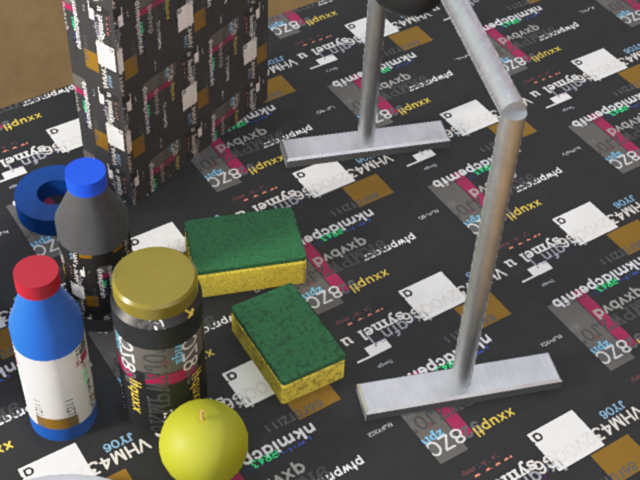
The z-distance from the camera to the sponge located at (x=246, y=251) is 99 cm.
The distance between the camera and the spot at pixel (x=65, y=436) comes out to 89 cm.
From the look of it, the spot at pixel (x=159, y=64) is 100 cm from the camera.
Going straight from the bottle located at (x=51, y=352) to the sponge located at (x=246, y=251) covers 22 cm.
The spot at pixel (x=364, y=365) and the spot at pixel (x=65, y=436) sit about 24 cm from each other.
